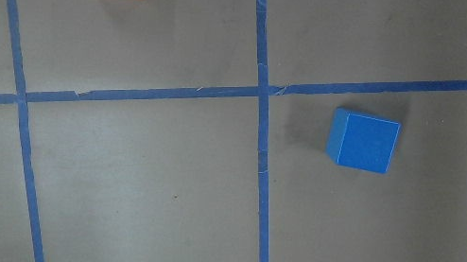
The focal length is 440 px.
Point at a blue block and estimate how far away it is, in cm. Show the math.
Location: (361, 143)
Edges: (330, 133), (393, 149)
Size in the image = √((393 − 330)² + (149 − 133)²) = 65 px
Physical size ≈ 6.0 cm
Distance = focal length × physical size ÷ size in the image = 440 × 6.0 ÷ 65 = 40.6 cm
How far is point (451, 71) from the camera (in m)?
0.433
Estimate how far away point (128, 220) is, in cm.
46.9
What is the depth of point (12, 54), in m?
0.435
